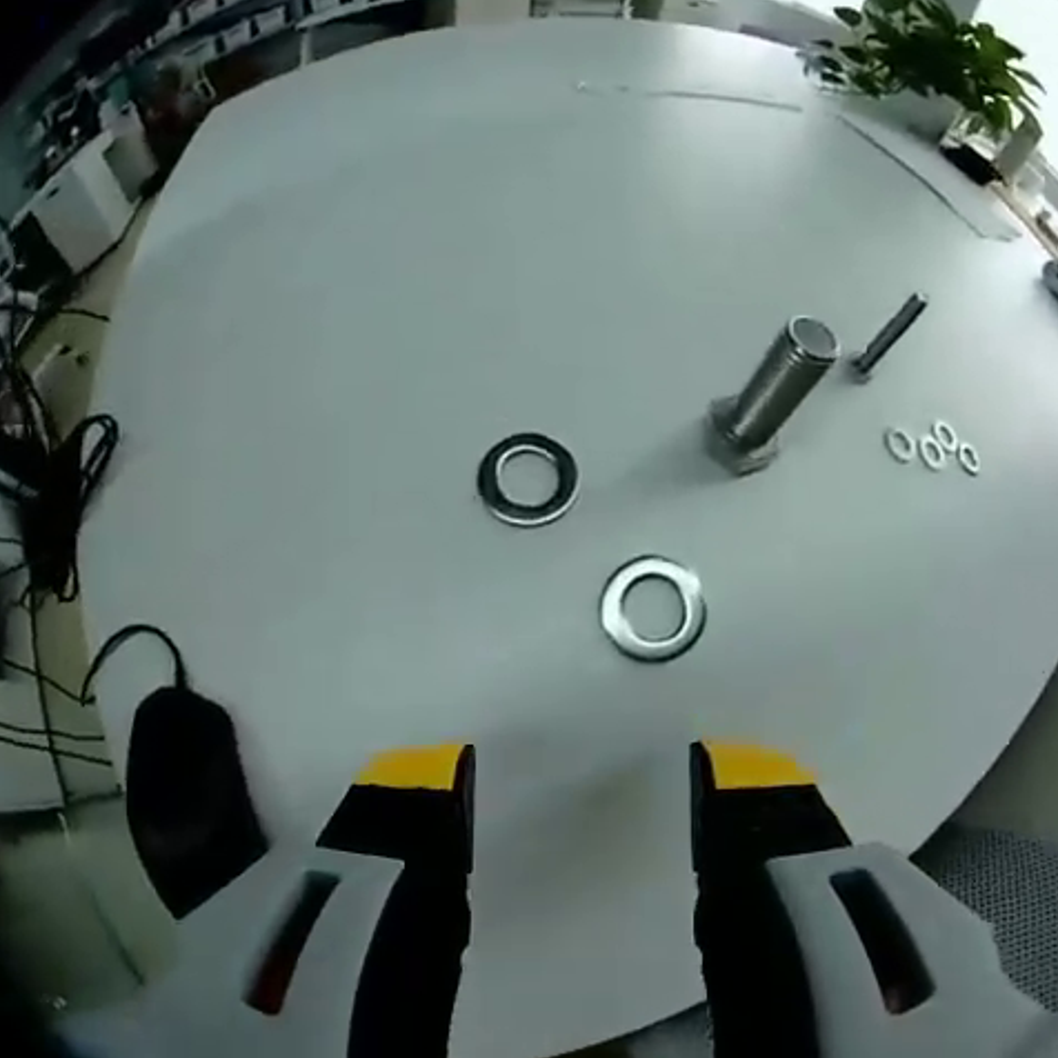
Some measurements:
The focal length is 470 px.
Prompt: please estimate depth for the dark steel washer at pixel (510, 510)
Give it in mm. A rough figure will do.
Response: 165 mm

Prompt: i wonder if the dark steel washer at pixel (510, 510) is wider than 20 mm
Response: yes

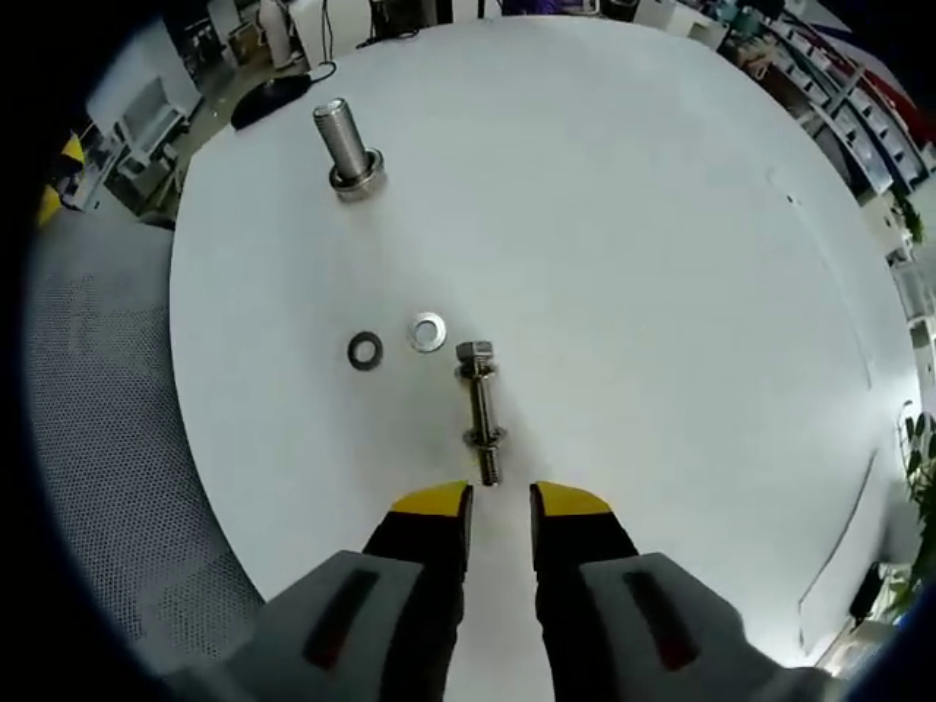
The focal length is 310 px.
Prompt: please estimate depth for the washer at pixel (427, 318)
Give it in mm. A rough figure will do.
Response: 153 mm

